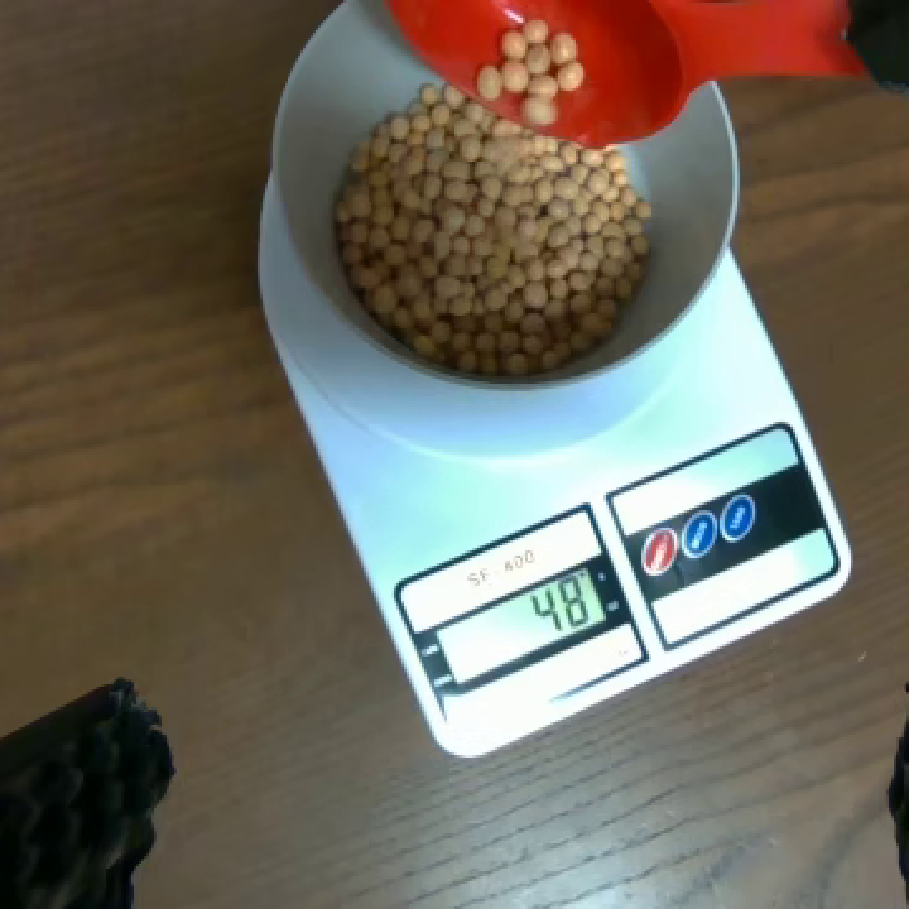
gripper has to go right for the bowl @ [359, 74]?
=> no
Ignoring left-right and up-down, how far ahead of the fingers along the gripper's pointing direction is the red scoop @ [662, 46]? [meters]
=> 0.107 meters
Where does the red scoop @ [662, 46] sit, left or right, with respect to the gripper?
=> right
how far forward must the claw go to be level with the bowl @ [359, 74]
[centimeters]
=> 17.7 centimeters
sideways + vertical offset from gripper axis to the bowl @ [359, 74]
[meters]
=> left 0.049 meters and up 0.068 meters
